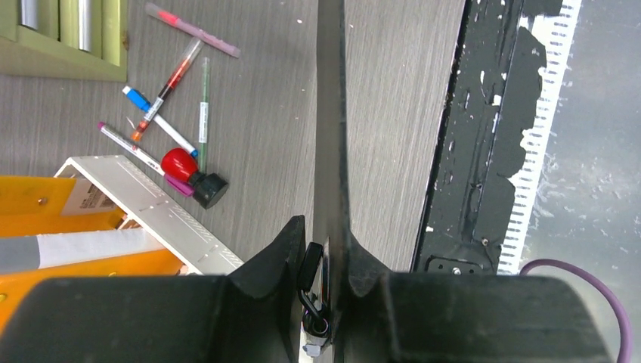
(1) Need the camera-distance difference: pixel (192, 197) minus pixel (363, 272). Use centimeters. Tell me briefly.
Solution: Depth difference is 32.9cm.
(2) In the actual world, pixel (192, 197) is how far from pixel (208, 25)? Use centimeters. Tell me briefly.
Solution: Somewhere around 21.1cm.
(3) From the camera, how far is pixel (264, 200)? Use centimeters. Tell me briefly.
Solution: Around 41.2cm.
